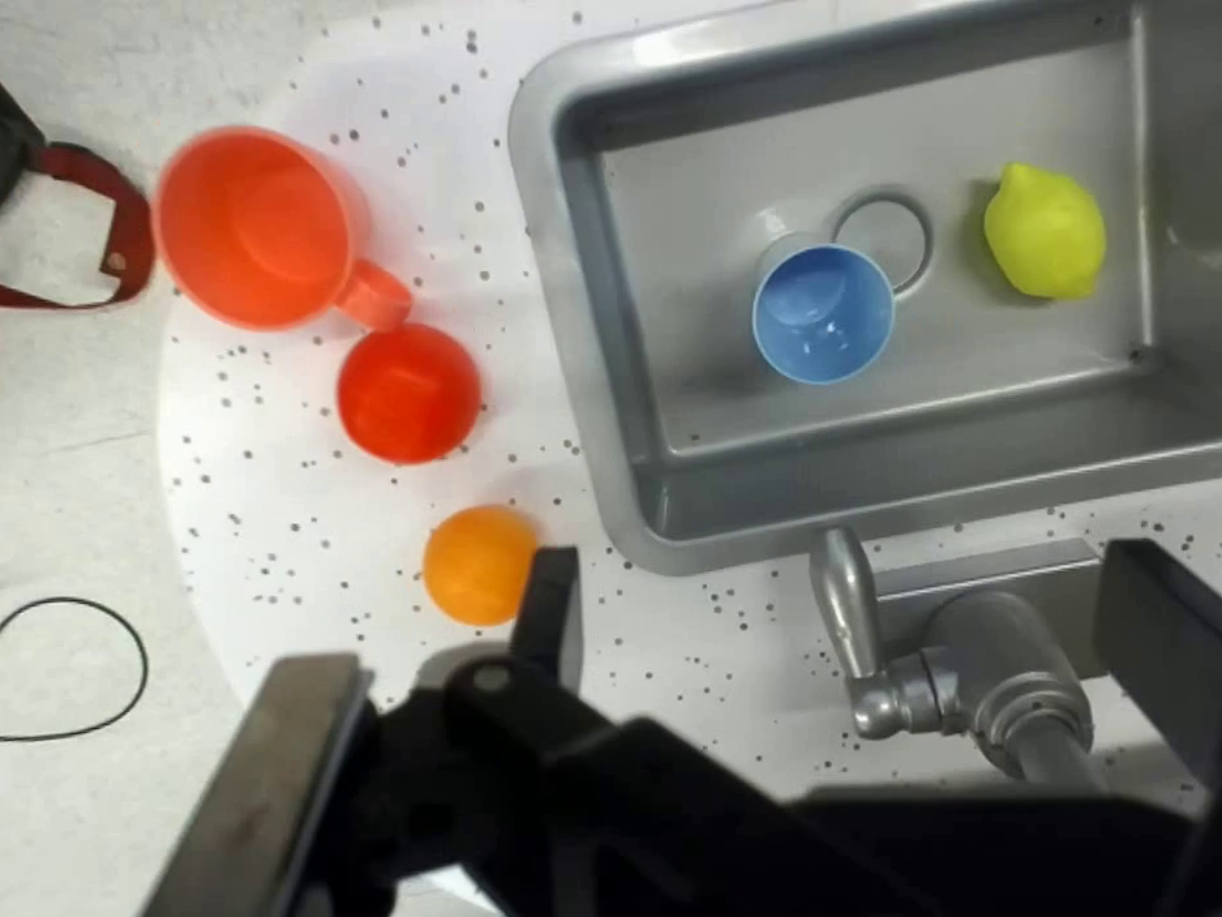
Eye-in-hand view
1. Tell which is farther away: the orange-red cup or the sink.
The sink
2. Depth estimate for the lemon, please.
0.349 m
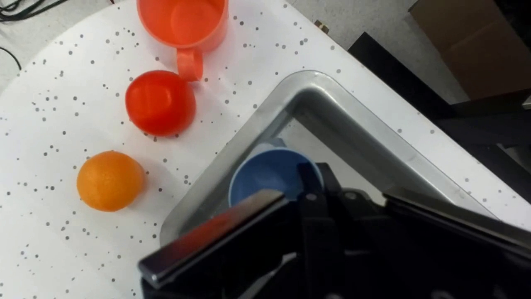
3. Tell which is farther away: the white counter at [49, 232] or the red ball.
The white counter
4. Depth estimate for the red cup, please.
0.224 m
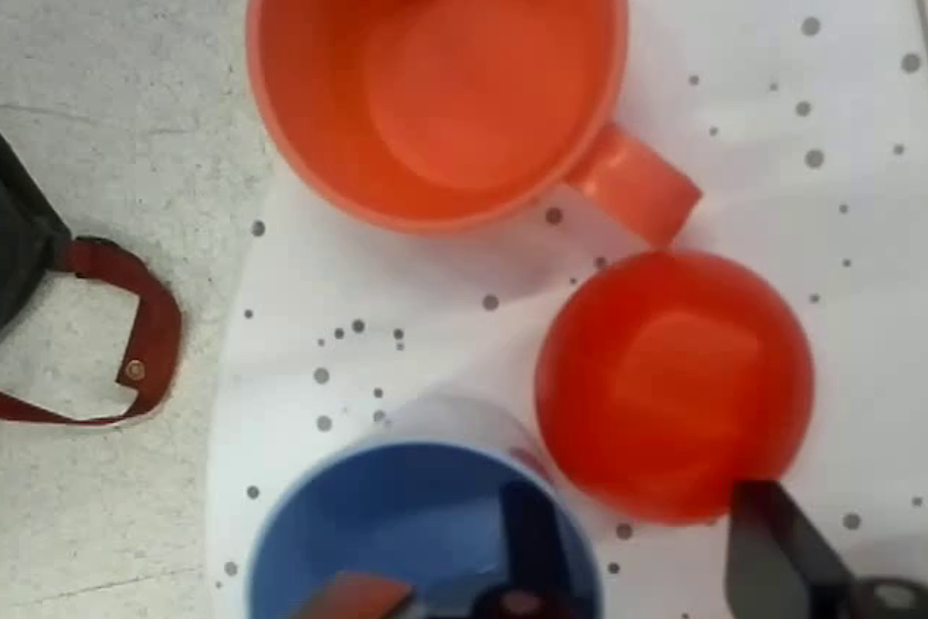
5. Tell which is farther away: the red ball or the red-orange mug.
The red-orange mug
